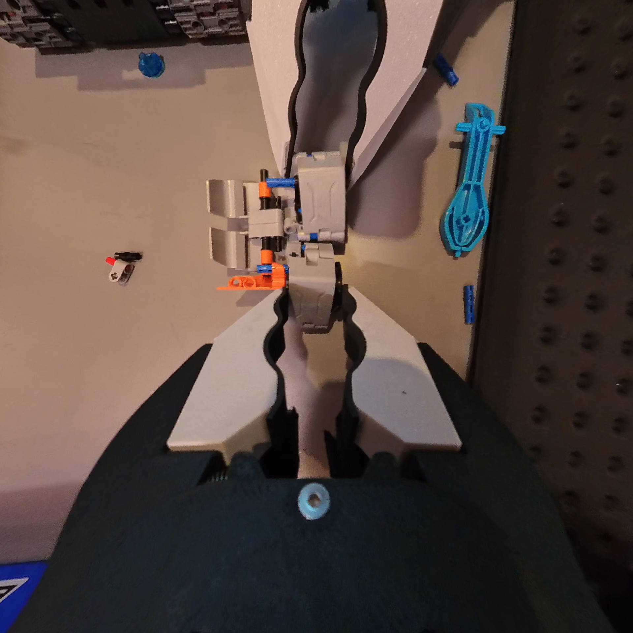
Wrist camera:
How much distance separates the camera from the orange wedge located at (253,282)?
15.4 cm.
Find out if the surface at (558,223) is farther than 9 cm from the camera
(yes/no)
Yes.
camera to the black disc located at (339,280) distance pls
14.7 cm.
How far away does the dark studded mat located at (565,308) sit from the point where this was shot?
14.9 cm.
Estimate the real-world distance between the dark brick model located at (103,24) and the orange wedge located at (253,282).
18.7 cm.
